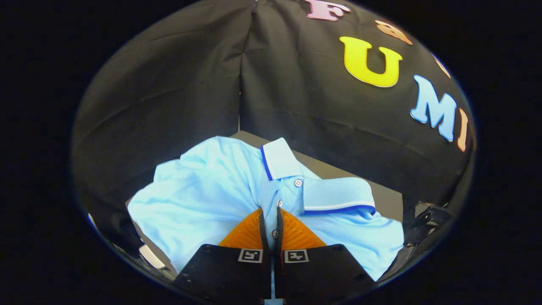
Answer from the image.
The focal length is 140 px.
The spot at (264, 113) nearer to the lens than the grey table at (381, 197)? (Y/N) N.
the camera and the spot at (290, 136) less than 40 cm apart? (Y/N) N.
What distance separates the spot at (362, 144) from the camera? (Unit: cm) I'd say 63.1 cm.
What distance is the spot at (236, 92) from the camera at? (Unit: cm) 65.0 cm or so.
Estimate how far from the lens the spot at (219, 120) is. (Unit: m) Close to 0.678 m.
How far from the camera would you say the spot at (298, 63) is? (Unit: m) 0.512 m from the camera.
